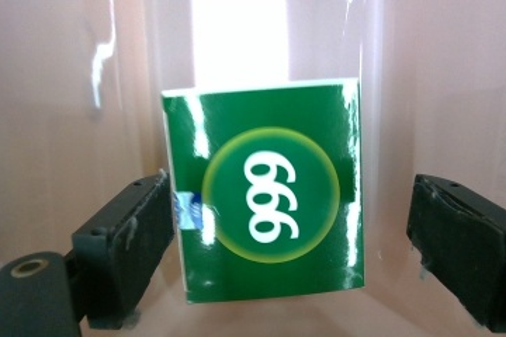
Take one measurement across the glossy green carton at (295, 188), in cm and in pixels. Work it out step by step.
True size ≈ 7.4 cm
Edges: (177, 197), (360, 184)
Size in the image = √((360 - 177)² + (197 - 184)²) = 183 px
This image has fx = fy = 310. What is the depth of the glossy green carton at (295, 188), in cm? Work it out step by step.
Depth = focal length · true size / size in the image = 310 · 7.4 / 183 = 12.5 cm
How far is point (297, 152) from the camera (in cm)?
12.1
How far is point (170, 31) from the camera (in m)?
0.170
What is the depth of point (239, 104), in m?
0.125
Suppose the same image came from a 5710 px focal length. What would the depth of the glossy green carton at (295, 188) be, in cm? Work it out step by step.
Depth = focal length · true size / size in the image = 5710 · 7.4 / 183 = 230.9 cm
